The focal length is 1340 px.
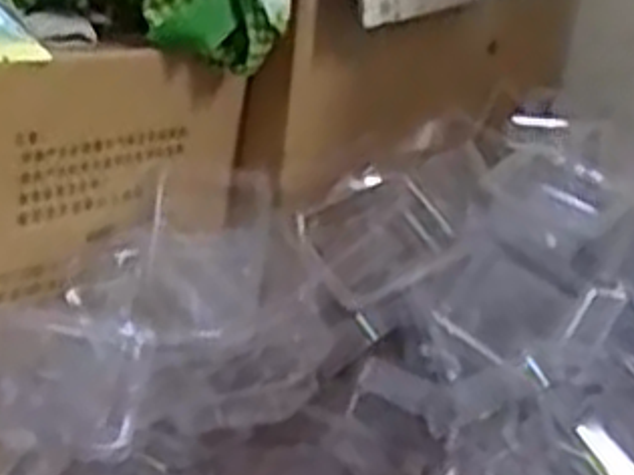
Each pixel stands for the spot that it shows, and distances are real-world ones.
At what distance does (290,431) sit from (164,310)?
0.11 meters

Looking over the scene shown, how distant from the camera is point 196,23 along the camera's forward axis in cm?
82.0

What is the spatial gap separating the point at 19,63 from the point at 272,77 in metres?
0.21

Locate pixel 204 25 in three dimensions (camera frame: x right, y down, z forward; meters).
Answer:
(-0.069, -0.129, 0.823)

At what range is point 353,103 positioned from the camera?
3.237 feet

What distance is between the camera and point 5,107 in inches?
28.14

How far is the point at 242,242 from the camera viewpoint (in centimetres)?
78.0

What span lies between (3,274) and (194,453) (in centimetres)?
15.6

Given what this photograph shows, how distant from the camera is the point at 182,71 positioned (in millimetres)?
833

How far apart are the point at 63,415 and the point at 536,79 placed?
0.55 metres

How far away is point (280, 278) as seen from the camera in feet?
2.58

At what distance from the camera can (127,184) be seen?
82.3cm

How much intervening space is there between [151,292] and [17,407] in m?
0.12

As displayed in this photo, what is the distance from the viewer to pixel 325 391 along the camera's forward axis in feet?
2.69

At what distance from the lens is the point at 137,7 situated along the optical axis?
0.82 meters

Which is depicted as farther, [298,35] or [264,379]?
[298,35]

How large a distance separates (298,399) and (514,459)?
0.13m

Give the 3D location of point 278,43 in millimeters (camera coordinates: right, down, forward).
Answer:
(-26, -123, 864)

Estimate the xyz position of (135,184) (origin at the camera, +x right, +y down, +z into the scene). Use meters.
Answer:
(-0.112, -0.034, 0.829)

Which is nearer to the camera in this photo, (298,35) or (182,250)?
(182,250)
